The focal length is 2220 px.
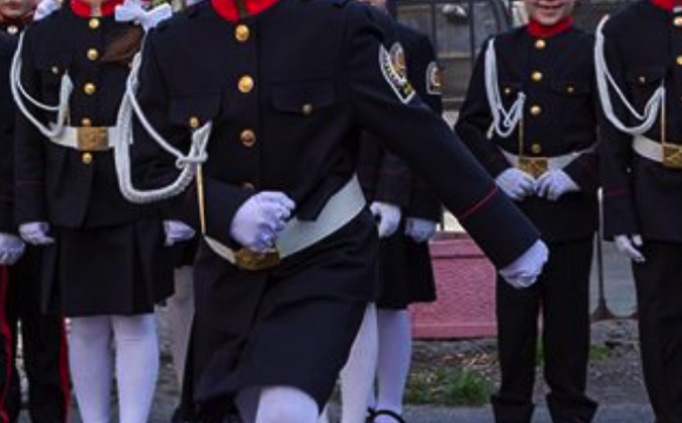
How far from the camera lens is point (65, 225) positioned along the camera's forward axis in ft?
25.4

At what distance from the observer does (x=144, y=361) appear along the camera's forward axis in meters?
7.82

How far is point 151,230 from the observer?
778cm

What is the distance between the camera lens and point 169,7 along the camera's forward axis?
8.24 m

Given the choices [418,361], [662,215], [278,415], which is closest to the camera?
[278,415]

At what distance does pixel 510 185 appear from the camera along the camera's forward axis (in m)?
8.21

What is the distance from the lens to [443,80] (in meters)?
13.7

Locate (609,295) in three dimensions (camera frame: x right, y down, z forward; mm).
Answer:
(1732, 539, 14401)

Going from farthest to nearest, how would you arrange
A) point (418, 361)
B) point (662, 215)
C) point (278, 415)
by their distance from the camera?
point (418, 361) → point (662, 215) → point (278, 415)

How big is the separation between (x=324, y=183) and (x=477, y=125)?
3.14 metres

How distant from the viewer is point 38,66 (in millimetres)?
7820

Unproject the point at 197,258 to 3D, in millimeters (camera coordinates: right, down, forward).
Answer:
(-353, 116, 5438)

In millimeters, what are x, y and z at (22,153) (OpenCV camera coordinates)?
(-1129, -205, 7843)

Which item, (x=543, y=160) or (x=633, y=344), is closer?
(x=543, y=160)

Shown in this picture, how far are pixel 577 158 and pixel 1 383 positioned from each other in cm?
228

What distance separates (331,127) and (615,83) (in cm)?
262

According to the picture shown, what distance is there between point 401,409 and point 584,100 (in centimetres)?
147

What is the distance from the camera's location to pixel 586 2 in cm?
1222

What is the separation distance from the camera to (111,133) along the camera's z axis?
7.73m

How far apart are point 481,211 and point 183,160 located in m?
0.72

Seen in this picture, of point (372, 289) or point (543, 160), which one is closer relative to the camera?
point (372, 289)

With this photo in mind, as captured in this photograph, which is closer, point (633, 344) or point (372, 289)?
point (372, 289)

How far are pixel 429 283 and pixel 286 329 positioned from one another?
3457mm
